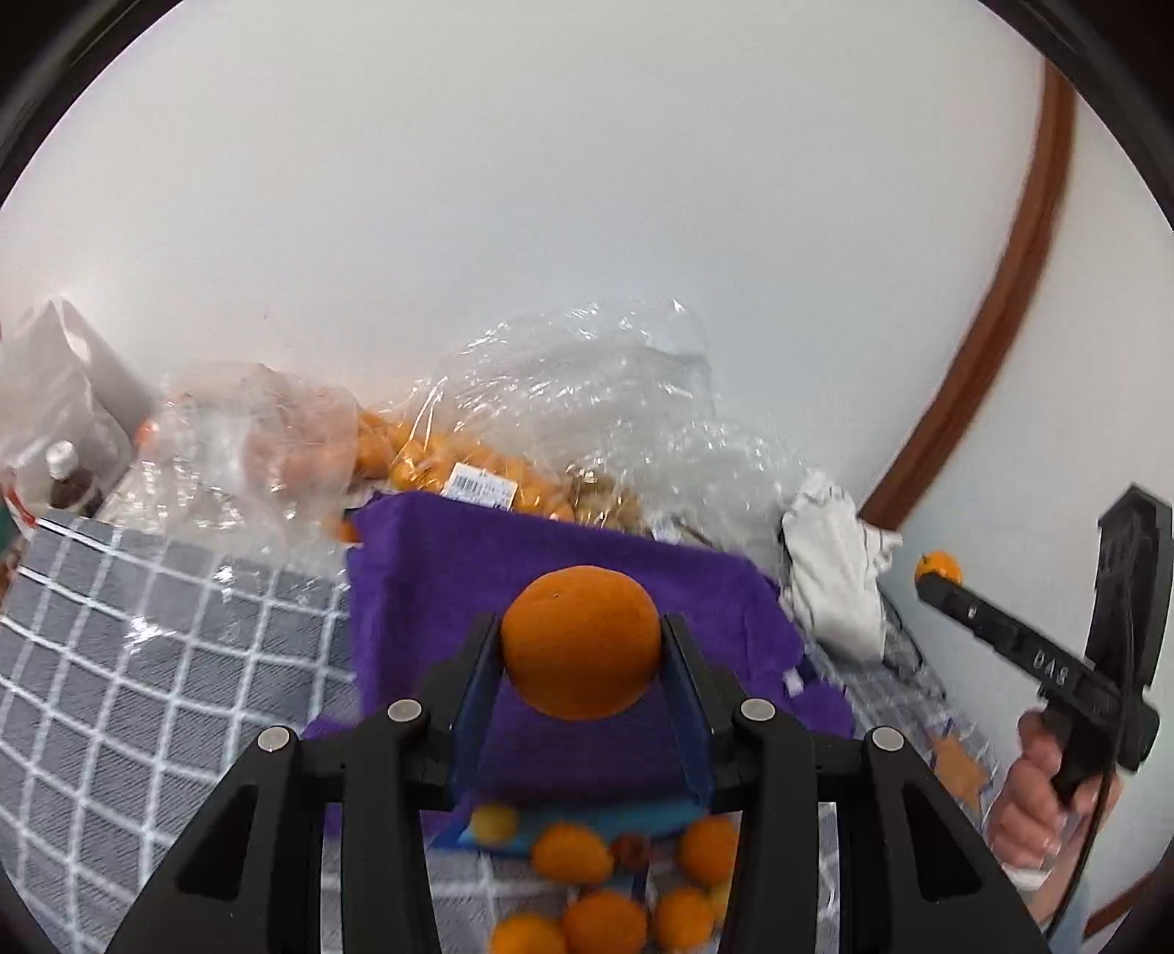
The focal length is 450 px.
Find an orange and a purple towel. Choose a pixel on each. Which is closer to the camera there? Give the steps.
Orange: pixel (580, 634), depth ≈ 10.2 cm
Purple towel: pixel (434, 561), depth ≈ 30.1 cm
Comparison: 10.2 < 30.1
Answer: orange
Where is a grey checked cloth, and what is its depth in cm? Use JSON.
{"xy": [234, 637], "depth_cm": 19.3}
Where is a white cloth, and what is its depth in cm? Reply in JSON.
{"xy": [841, 555], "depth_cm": 42.6}
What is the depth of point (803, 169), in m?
0.32
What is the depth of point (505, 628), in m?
0.11
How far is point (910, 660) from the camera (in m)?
0.46
